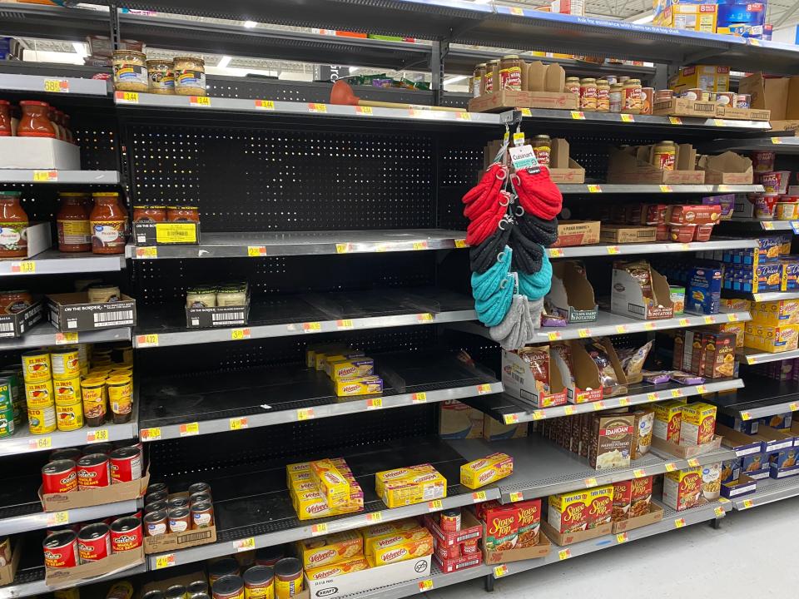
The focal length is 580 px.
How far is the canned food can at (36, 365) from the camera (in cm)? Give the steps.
Edges: (36, 351), (36, 382)
True size ≈ 10.4 cm
Apparent size = 382 - 351 = 31 px
Depth = focal length · true size / apparent size = 580 · 10.4 / 31 = 194.6 cm
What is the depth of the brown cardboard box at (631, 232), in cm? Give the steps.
Edges: (600, 233), (656, 235)
True size ≈ 27.9 cm
Apparent size = √((656 - 600)² + (235 - 233)²) = 56 px
Depth = focal length · true size / apparent size = 580 · 27.9 / 56 = 289.0 cm
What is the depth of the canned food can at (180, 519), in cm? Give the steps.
Edges: (179, 507), (179, 532)
True size ≈ 9.6 cm
Apparent size = 532 - 507 = 25 px
Depth = focal length · true size / apparent size = 580 · 9.6 / 25 = 222.7 cm
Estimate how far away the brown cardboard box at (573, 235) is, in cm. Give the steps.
Edges: (557, 234), (600, 233)
True size ≈ 19.9 cm
Apparent size = √((600 - 557)² + (234 - 233)²) = 43 px
Depth = focal length · true size / apparent size = 580 · 19.9 / 43 = 268.4 cm
